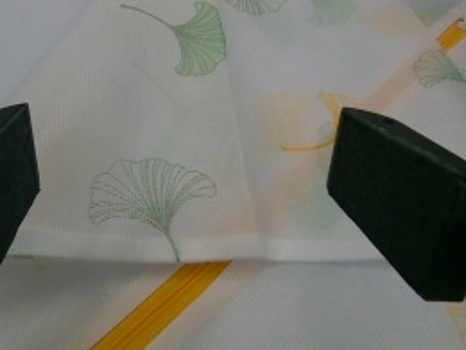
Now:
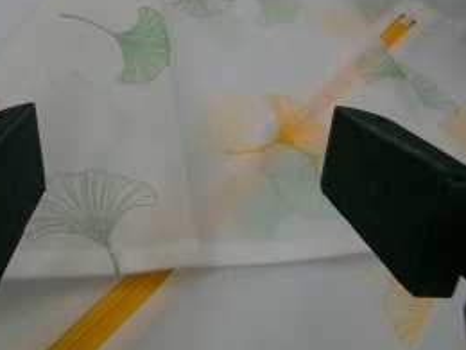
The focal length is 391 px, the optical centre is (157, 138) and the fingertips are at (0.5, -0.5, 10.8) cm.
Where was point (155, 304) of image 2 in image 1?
[213, 294]
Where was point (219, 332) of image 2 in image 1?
[279, 327]
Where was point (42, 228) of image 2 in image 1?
[105, 212]
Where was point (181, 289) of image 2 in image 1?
[241, 282]
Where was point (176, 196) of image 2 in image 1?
[235, 188]
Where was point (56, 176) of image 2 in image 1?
[118, 162]
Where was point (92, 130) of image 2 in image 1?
[151, 119]
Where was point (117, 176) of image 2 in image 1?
[176, 166]
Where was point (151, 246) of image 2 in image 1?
[210, 236]
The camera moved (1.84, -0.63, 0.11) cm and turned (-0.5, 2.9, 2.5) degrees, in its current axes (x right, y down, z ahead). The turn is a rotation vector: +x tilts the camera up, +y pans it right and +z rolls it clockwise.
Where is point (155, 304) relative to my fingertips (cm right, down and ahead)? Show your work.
In image 1: (213, 294)
Lens distortion: small
Without the rotation = (213, 294) rotated by (0.5, -2.9, -2.5) degrees = (199, 287)
Disparity in x = 199 - 155 = 44 px
Pixels from centre = 199 - 157 = 42 px
Depth = (focal length · move right - pixels from centre · move ahead) / disparity = (391 · 1.84 - 42 · 0.11) / 44 = (719.44 - 4.62) / 44 = 714.82 / 44 = 16.2 cm
Right of the camera = (x - centre x) · depth / focal length = (155 - 157) · 16.2 / 391 = -0.1 cm
Down from the camera = (y - centre y) · depth / focal length = (304 - 138) · 16.2 / 391 = 6.9 cm
From the fingertips = (right, down, depth) - fingertips = (-0.1, 6.9, 16.2) - (0.5, -0.5, 10.8) = (-0.6, 7.4, 5.4) cm
Would closing now pinch that exact spot? no
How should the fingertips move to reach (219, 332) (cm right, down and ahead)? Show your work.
In image 1: (279, 327)
Lens distortion: small
Without the rotation = (279, 327) rotated by (0.5, -2.9, -2.5) degrees = (265, 315)
Disparity in x = 265 - 219 = 46 px
Pixels from centre = 265 - 157 = 108 px
Depth = (focal length · move right - pixels from centre · move ahead) / disparity = (391 · 1.84 - 108 · 0.11) / 46 = (719.44 - 11.88) / 46 = 707.56 / 46 = 15.4 cm
Right of the camera = (x - centre x) · depth / focal length = (219 - 157) · 15.4 / 391 = 2.4 cm
Down from the camera = (y - centre y) · depth / focal length = (332 - 138) · 15.4 / 391 = 7.6 cm
From the fingertips = (right, down, depth) - fingertips = (2.4, 7.6, 15.4) - (0.5, -0.5, 10.8) = (1.9, 8.1, 4.6) cm
Would closing now pinch that exact spot? no
